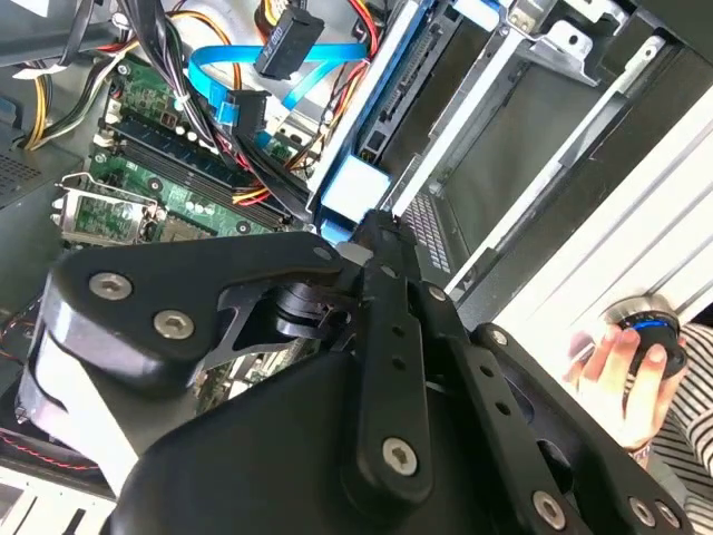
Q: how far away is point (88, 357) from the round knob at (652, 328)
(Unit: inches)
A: 17.7
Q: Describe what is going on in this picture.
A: A black robotic gripper is held over an open computer case containing a green circuit board, bundles of coloured wires and blue cables. To the right, a person in a striped sleeve has a hand on a dark knob-like device resting on a white surface.
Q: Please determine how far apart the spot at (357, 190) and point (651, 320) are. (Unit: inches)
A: 13.5
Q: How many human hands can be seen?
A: One human hand can be seen.
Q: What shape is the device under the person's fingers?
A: Round, like a knob.
